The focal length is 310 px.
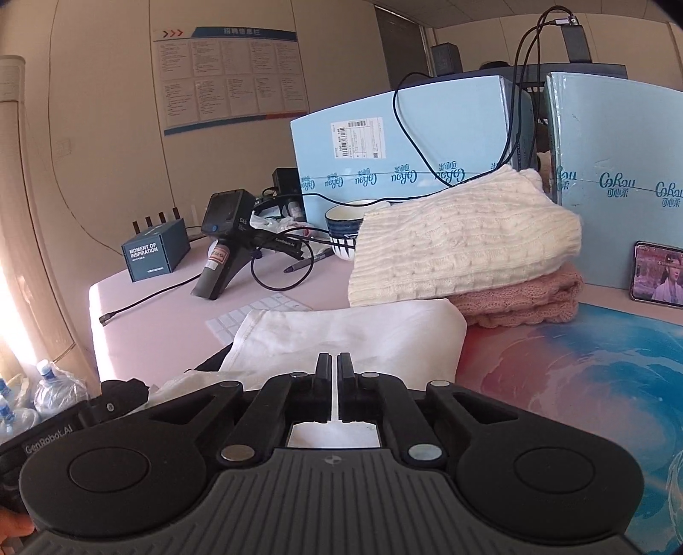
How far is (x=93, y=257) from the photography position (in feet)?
4.76

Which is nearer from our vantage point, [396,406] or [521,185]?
[396,406]

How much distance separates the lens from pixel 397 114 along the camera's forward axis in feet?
1.48

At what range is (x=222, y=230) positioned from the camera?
0.49 metres

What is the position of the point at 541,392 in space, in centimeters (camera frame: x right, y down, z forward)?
(17.9, 9.2, 21.7)

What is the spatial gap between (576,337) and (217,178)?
6.655ft

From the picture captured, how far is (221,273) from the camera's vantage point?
1.658ft

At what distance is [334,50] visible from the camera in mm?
2142

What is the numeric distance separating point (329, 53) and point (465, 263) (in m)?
2.65

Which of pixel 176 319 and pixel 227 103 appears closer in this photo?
pixel 176 319

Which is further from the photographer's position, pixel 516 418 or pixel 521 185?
pixel 521 185

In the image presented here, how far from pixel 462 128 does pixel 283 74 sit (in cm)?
212.0

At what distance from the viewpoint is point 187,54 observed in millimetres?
1480

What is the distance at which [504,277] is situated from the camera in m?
0.26

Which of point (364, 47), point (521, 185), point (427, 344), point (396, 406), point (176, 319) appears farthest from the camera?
point (364, 47)

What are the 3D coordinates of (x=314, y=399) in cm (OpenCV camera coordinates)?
(-0.5, 3.4, 9.1)

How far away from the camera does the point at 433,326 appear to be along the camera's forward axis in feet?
0.78

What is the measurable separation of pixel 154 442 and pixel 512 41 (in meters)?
4.11

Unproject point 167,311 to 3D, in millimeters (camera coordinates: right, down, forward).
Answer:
(-285, 46, 498)

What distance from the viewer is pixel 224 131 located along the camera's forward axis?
1.82 m

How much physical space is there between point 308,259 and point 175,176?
5.108 ft

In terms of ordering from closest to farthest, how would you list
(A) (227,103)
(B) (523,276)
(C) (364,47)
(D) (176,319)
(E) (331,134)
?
(B) (523,276), (D) (176,319), (E) (331,134), (A) (227,103), (C) (364,47)

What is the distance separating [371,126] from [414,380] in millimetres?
472
